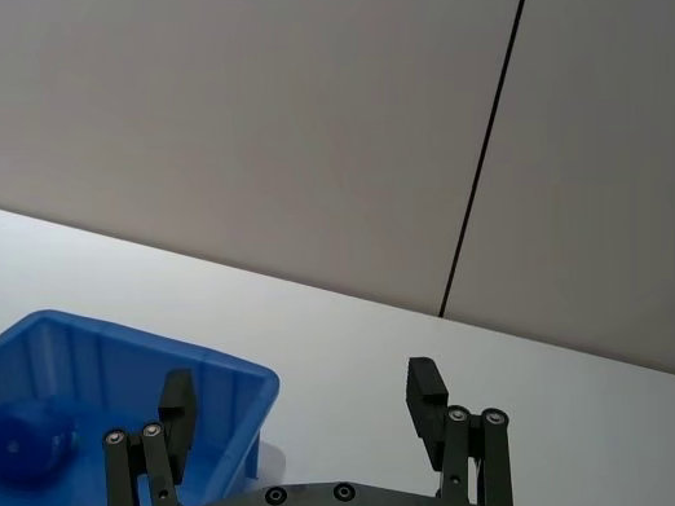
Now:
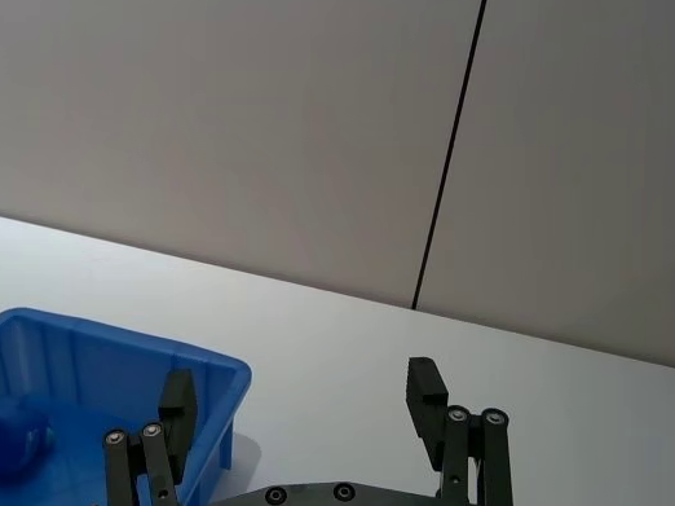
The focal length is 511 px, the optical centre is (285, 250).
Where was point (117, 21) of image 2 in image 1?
[146, 24]
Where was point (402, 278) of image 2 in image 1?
[430, 286]
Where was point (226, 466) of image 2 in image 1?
[252, 475]
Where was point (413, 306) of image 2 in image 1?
[440, 313]
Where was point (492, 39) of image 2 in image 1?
[529, 41]
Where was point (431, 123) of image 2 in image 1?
[464, 127]
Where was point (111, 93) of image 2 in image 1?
[140, 97]
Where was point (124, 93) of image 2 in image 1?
[152, 97]
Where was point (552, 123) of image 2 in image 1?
[592, 128]
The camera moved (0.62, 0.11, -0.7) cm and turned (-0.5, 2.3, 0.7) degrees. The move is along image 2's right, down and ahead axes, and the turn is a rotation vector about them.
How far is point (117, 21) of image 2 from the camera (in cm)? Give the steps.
In image 1: (146, 24)
Lens distortion: small
Corrected for the turn = (146, 24) rotated by (0.5, -2.3, -0.7) degrees = (120, 18)
Disparity in x = 120 − 117 = 3 px, too small to triangulate
Estimated depth ≈ 50.7 cm
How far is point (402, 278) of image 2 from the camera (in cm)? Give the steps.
In image 1: (430, 286)
Lens distortion: small
Corrected for the turn = (430, 286) rotated by (0.5, -2.3, -0.7) degrees = (408, 280)
Disparity in x = 408 − 402 = 6 px, too small to triangulate
Estimated depth ≈ 52.9 cm
